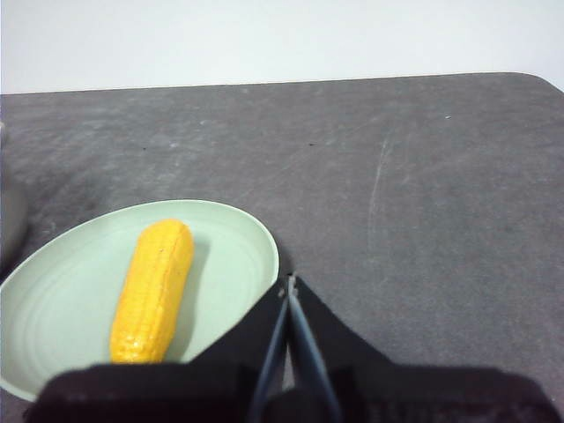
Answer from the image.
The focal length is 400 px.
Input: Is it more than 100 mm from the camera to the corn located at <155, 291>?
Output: Yes
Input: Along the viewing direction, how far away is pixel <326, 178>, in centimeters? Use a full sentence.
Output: Pixel <326, 178> lies at roughly 43.5 cm from the camera.
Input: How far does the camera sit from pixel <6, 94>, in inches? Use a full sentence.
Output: Relative to the camera, pixel <6, 94> sits at a depth of 32.2 in.
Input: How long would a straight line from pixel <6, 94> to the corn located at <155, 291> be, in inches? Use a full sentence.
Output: Taking depth into account, pixel <6, 94> and the corn located at <155, 291> are 31.8 in apart.
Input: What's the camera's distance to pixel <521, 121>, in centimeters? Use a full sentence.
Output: In this image, the depth of pixel <521, 121> is roughly 52.3 cm.
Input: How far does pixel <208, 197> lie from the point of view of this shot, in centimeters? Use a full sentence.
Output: Relative to the camera, pixel <208, 197> sits at a depth of 41.9 cm.
